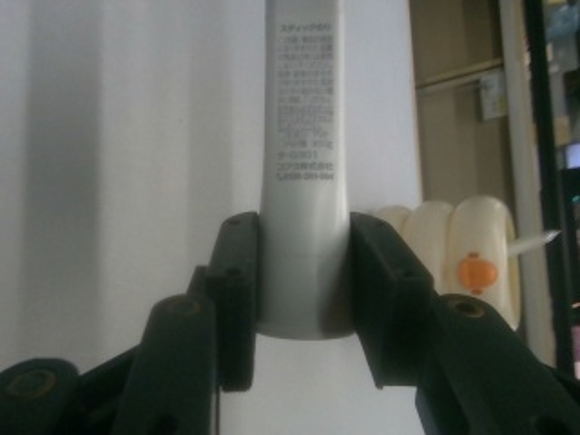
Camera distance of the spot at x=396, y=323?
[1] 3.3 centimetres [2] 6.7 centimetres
[2]
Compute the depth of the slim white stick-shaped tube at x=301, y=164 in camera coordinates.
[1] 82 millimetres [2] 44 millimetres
[1]
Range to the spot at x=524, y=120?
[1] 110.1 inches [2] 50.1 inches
[2]
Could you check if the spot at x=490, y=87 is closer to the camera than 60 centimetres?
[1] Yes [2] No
[2]
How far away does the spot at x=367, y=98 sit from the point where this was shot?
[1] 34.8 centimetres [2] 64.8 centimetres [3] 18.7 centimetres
[1]
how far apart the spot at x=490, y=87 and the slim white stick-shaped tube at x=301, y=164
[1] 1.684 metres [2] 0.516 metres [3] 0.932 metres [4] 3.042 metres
[1]
